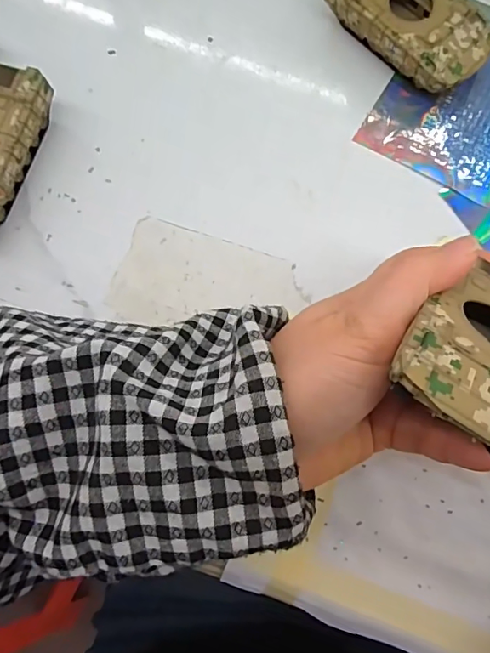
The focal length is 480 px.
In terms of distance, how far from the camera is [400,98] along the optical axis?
11.00 inches

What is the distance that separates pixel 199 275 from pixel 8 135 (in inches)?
4.71

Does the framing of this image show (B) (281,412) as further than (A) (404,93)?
No

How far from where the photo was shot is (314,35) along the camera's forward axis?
0.295 meters

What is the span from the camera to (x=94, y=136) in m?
0.290

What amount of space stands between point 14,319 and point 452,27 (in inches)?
10.66

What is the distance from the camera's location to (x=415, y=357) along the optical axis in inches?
5.47

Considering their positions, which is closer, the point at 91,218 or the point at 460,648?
the point at 460,648

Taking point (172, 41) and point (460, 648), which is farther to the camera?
point (172, 41)

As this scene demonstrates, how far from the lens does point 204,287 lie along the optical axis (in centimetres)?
26.1

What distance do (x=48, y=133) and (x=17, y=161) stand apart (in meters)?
0.032

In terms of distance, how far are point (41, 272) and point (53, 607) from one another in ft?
2.403

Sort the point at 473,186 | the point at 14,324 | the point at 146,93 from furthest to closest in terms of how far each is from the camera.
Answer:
the point at 146,93, the point at 473,186, the point at 14,324

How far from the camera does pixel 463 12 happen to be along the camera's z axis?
0.263 m

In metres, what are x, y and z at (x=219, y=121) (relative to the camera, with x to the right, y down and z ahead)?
(-0.013, -0.118, 0.284)

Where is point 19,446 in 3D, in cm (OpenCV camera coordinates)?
(-7.5, 4.1, 16.8)

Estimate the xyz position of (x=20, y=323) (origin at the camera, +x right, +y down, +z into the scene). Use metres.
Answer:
(-0.090, -0.001, 0.206)

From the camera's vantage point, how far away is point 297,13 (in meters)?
0.299

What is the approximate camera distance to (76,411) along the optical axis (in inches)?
6.72

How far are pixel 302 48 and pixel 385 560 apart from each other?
291mm

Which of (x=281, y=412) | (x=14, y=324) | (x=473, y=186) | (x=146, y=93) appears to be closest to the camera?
(x=281, y=412)

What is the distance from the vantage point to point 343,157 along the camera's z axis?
0.272 m

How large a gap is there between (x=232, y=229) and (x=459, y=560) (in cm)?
20.4
